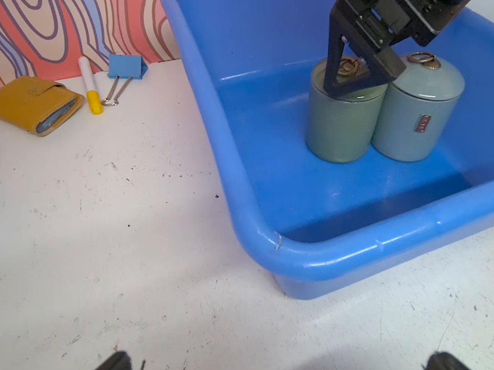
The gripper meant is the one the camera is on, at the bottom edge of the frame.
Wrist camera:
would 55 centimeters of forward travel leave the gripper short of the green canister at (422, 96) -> No
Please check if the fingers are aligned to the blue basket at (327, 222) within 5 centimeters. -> No
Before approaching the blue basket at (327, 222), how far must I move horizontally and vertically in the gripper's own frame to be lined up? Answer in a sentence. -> You'd move 5.0 centimeters to the right and 7.8 centimeters down.
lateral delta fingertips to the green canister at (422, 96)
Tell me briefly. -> 14.1 centimeters to the right or so.
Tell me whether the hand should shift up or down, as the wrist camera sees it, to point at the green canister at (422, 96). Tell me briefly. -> Up, toward the green canister at (422, 96).
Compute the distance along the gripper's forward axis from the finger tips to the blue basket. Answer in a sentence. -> That'd be 20.9 centimeters.
